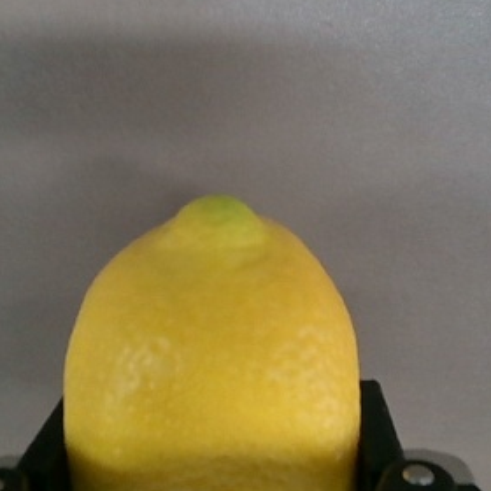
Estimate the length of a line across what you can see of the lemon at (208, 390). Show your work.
Actual size: about 5.5 cm
Edge pixels: (64, 390), (358, 390)
Size in pixels = 358 - 64 = 294 px
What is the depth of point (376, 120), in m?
0.206
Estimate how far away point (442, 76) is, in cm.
20.3
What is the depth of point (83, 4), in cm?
20.2
